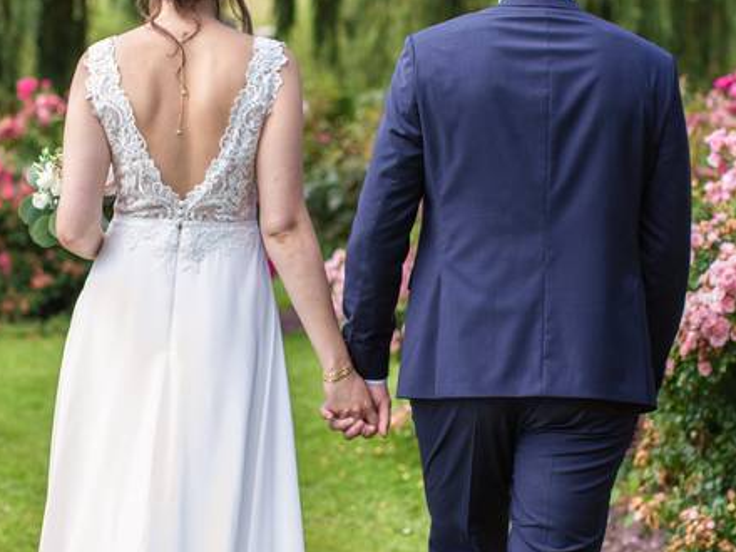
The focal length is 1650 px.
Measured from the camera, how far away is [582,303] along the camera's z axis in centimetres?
295

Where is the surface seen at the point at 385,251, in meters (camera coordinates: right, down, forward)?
(0.03, -0.05, 3.06)

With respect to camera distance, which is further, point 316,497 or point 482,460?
point 316,497

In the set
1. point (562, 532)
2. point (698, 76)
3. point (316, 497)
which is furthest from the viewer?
point (698, 76)

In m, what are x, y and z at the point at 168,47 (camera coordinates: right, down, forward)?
(-0.37, -0.43, 3.08)

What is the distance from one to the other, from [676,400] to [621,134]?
1.58 m

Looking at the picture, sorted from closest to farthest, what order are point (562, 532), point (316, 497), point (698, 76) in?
point (562, 532)
point (316, 497)
point (698, 76)

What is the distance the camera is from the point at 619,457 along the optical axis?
306 cm

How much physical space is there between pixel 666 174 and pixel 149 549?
117cm

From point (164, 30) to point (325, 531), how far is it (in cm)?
306

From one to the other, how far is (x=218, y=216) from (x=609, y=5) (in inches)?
281

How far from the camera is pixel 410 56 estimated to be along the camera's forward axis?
119 inches

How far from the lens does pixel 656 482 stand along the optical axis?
4642mm

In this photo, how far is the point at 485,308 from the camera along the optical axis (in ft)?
9.81

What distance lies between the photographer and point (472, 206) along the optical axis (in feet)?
9.85

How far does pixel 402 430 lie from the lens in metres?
6.85

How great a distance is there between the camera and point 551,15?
9.90ft

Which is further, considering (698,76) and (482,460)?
(698,76)

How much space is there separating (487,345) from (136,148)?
0.75 meters

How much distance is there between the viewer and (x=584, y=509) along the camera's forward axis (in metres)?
2.97

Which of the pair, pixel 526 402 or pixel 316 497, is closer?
pixel 526 402

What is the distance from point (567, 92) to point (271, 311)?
716 millimetres

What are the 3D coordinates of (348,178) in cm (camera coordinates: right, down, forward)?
(-11, -57, 968)
